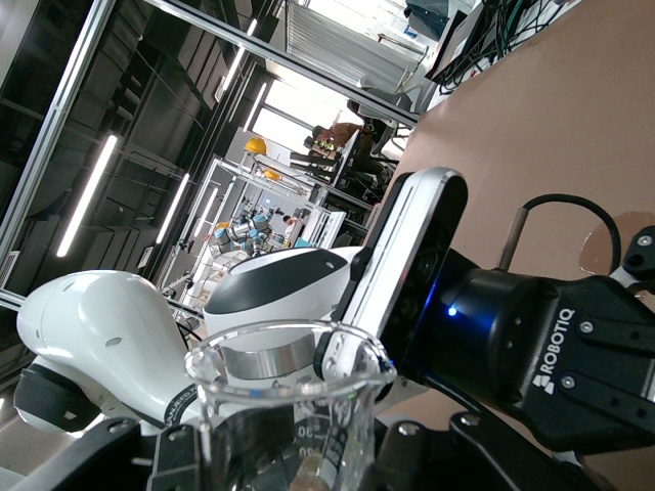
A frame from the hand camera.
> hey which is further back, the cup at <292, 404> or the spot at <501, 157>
The spot at <501, 157>
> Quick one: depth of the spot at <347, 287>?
236 mm
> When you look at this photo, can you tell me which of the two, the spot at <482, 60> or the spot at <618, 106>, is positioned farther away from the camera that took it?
The spot at <482, 60>
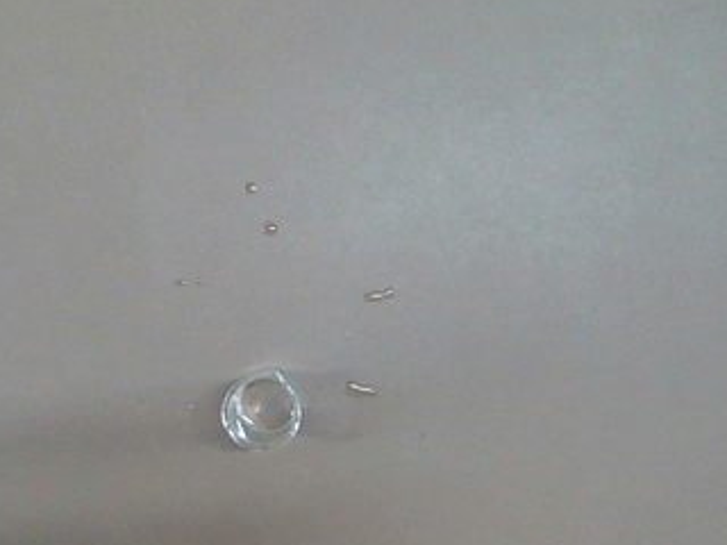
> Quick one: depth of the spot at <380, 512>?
615 mm
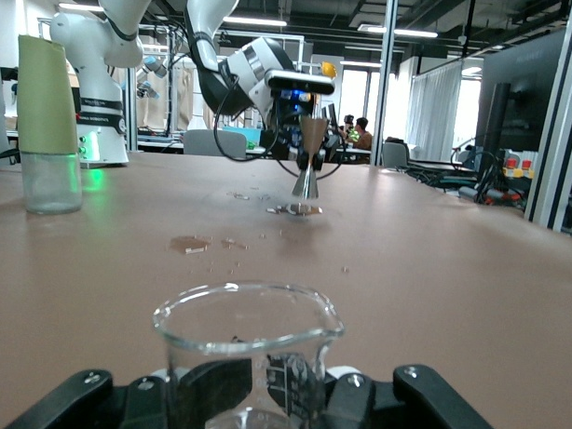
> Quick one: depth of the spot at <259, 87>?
637 mm
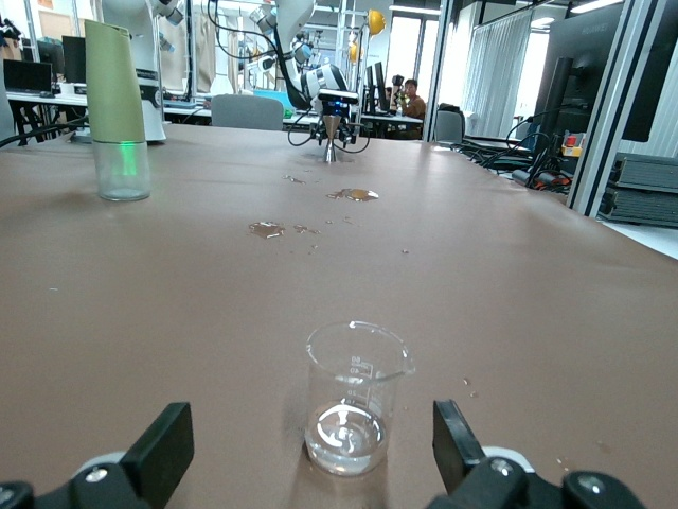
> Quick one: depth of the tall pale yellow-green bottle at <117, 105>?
555 mm
